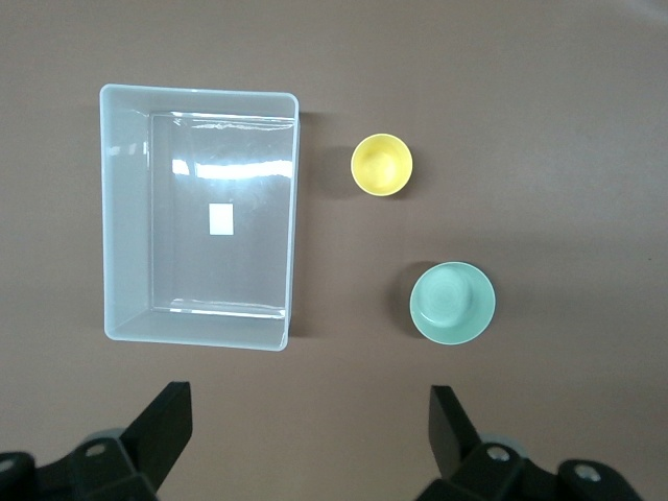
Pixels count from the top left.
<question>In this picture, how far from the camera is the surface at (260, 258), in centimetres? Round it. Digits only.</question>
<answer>61</answer>
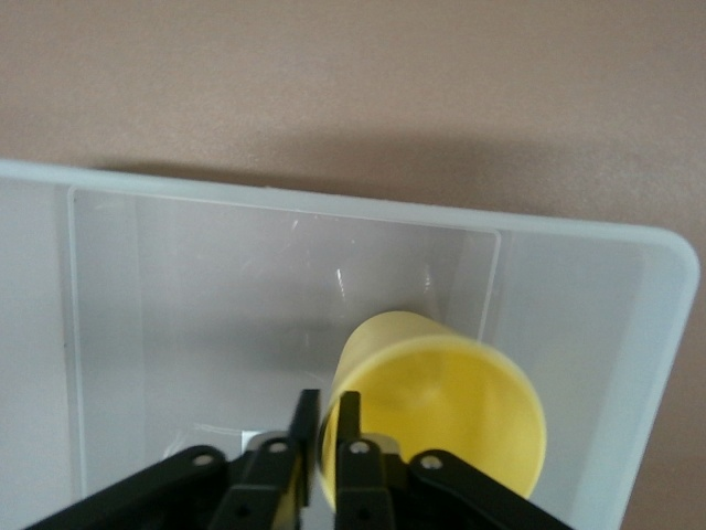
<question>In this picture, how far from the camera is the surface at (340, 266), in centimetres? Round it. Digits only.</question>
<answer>22</answer>
